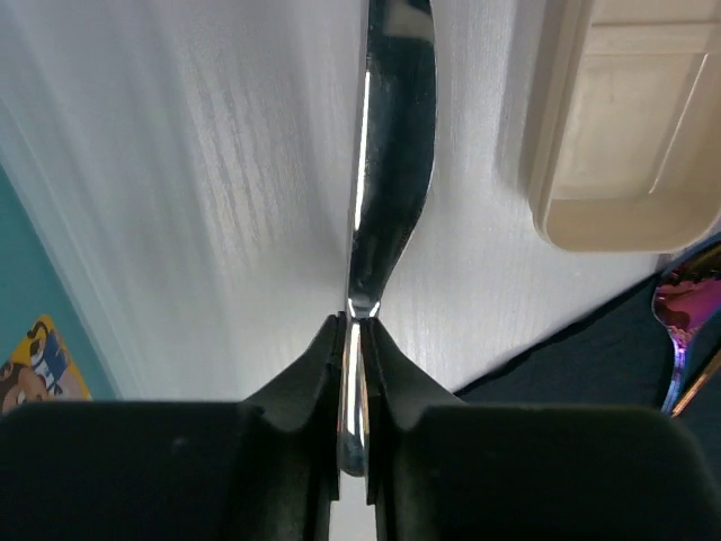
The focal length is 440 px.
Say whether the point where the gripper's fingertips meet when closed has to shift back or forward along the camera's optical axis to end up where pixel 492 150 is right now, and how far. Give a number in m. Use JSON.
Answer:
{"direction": "back", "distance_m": 0.018}

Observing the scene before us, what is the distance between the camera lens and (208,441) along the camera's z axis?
3.3 cm

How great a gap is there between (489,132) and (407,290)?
0.06m

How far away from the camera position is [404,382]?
0.09m

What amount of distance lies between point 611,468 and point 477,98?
0.11 m

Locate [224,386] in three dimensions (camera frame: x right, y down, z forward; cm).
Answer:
(-6.1, 5.0, 19.6)

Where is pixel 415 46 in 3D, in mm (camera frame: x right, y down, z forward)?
(13, -55, 107)

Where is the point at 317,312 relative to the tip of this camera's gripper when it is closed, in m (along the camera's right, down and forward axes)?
(-0.014, -0.003, 0.021)

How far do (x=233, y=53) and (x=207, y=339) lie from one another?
0.11 m

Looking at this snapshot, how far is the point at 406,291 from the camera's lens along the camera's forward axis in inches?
6.41

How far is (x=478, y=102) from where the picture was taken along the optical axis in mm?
123

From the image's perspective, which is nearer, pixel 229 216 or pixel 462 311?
pixel 229 216

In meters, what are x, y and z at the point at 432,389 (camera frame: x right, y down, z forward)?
(0.014, 0.023, 0.086)

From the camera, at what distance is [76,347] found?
0.16 m

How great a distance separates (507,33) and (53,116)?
0.426ft

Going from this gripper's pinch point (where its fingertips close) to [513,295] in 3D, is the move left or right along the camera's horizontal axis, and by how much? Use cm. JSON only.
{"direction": "right", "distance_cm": 5.9}

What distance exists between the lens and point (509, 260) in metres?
0.15

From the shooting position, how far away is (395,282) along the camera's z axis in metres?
0.16

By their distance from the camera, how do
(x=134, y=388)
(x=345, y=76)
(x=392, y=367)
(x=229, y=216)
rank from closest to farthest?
(x=392, y=367), (x=345, y=76), (x=229, y=216), (x=134, y=388)

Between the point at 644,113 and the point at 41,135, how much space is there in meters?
0.18

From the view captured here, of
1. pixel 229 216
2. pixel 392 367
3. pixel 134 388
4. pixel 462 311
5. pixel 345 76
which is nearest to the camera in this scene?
pixel 392 367

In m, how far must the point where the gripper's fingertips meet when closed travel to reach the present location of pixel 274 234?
0.04

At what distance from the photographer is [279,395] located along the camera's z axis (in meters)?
0.08

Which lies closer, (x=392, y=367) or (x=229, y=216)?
(x=392, y=367)

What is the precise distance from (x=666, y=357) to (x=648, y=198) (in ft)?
0.25

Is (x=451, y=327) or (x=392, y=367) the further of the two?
(x=451, y=327)

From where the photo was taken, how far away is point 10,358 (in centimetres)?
12.6
